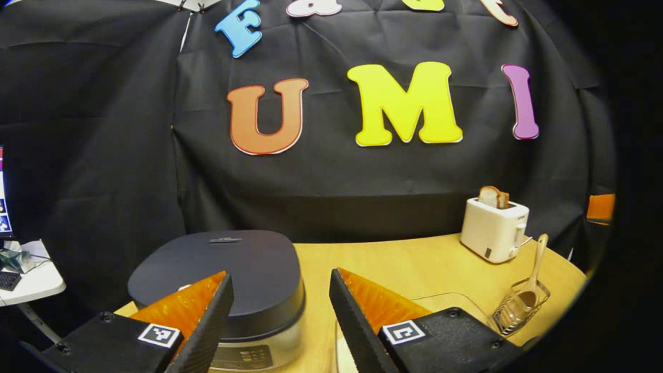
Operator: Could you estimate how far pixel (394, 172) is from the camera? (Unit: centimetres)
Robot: 66.8 cm
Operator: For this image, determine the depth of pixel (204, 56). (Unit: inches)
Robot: 29.5 in
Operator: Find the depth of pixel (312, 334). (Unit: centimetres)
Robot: 31.6 cm
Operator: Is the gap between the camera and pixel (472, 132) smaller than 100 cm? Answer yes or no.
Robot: yes
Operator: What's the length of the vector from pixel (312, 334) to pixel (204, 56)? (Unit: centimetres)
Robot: 117.6 cm
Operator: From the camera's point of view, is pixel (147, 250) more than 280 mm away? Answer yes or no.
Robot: yes
